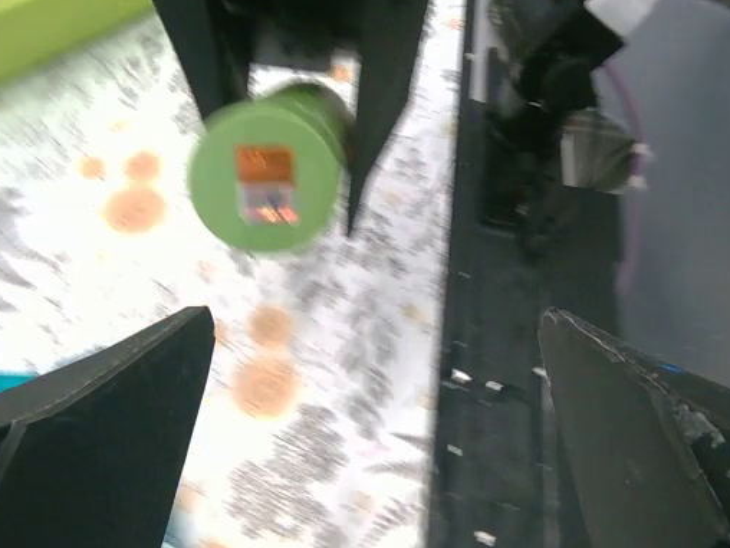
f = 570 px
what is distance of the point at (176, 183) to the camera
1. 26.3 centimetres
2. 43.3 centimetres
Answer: 2. 43.3 centimetres
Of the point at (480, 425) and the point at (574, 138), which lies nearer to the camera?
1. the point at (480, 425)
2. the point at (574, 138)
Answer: 1. the point at (480, 425)
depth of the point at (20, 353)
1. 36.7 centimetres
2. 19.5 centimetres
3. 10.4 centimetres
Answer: 1. 36.7 centimetres
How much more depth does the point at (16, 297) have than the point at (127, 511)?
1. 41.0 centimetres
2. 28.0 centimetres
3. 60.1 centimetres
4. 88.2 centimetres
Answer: 2. 28.0 centimetres
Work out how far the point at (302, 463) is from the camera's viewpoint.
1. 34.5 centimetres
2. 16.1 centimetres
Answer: 1. 34.5 centimetres
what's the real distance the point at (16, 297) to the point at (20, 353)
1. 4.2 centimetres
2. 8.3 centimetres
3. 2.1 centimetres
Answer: 1. 4.2 centimetres
